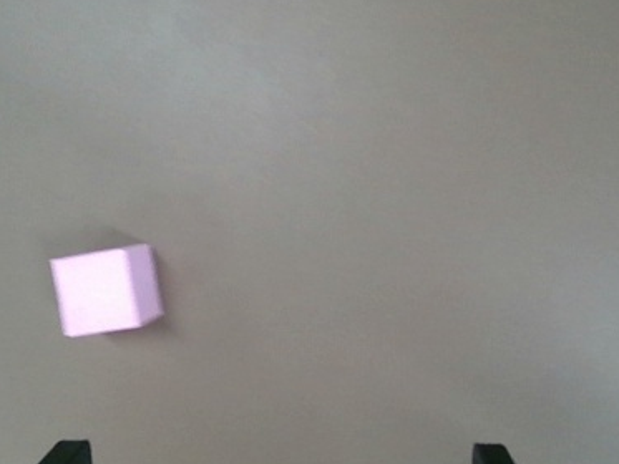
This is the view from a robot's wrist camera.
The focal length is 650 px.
Looking at this photo, what's the depth of point (178, 130) in cm?
55.1 cm
Is point (609, 265) in excess of 30 cm from the lens?
yes
what is distance of point (22, 184) to the camera
In cm, please.
56.5 cm
Please tell me the depth of point (304, 33) as seen from the camera. In cm, please.
53.8 cm
How far is point (103, 232) located from point (530, 158) in cm?
36.8 cm
Please report the distance between the lens and point (472, 378). In cm, please.
54.0 cm
Distance of point (22, 184) relative to point (609, 265) in cm?
50.6 cm
What is the distance between the camera and point (103, 232) in cm?
56.1 cm
